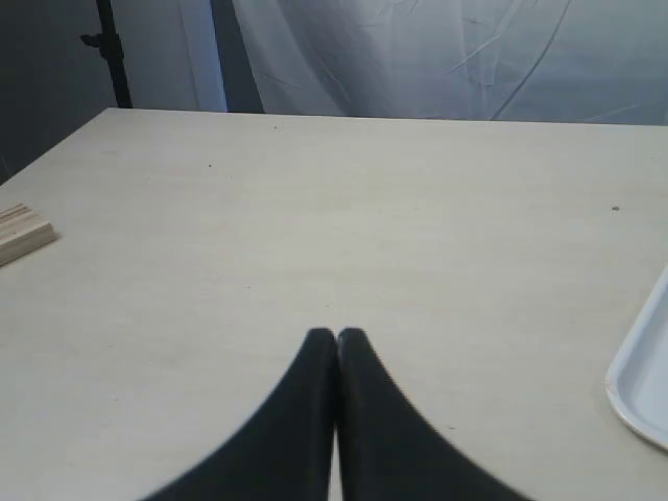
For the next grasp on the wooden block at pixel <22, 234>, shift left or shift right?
Pretty sure it's left.

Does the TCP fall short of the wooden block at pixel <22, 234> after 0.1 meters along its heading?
yep

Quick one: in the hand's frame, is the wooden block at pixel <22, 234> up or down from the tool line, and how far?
You'd move 0.083 meters down.

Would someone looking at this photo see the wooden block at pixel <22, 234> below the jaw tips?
Nope.

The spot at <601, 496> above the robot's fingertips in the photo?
Nope.

